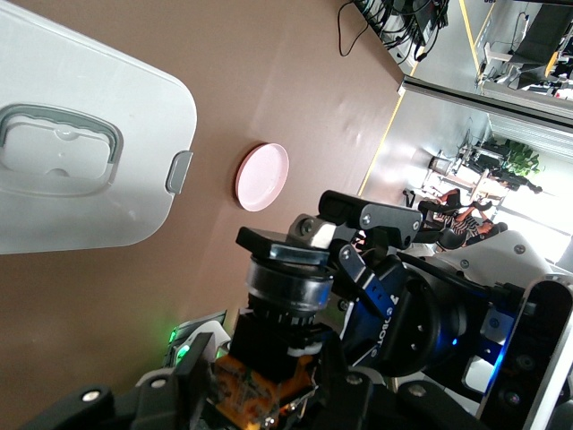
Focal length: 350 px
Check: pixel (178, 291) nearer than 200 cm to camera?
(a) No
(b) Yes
b
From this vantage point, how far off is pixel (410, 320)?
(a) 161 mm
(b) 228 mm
b
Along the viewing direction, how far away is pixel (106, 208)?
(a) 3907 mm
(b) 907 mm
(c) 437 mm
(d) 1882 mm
c
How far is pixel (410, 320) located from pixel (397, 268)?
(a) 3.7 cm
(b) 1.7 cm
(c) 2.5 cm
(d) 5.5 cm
a
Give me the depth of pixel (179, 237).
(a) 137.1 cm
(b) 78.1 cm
b
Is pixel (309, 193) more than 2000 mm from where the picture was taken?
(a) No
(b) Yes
a
